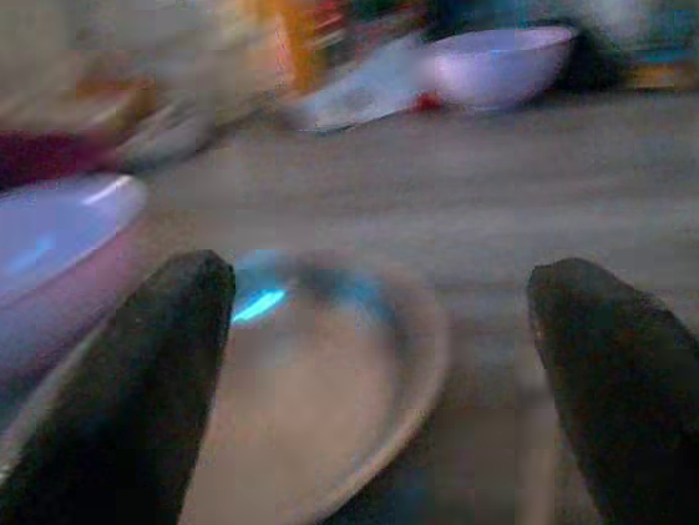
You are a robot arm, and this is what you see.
### In this image, which is closer: the point at x=556, y=362 or the point at x=339, y=97?
That's the point at x=556, y=362.

### In this image, which is closer: the point at x=499, y=425 or the point at x=94, y=372?
That's the point at x=94, y=372.

### In this image, which is closer: the point at x=589, y=384 or the point at x=285, y=316?
That's the point at x=589, y=384.

### Length of the straight line joining the point at x=589, y=384 and the point at x=94, y=372? (Unit: cm) Round it.
My estimate is 7 centimeters.

### Looking at this photo, what's the depth of the point at x=285, y=262? (Unit: cm) Round it.
It's about 25 centimeters away.

